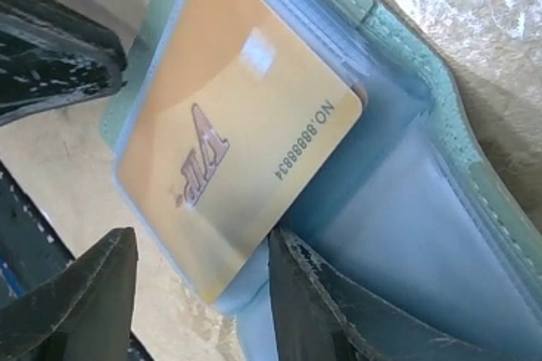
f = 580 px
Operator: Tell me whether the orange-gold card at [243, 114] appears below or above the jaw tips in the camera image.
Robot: above
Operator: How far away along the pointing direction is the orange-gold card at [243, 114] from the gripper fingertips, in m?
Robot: 0.015 m
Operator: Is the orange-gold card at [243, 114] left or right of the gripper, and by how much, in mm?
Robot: right: 10 mm
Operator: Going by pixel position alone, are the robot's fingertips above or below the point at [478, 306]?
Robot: above
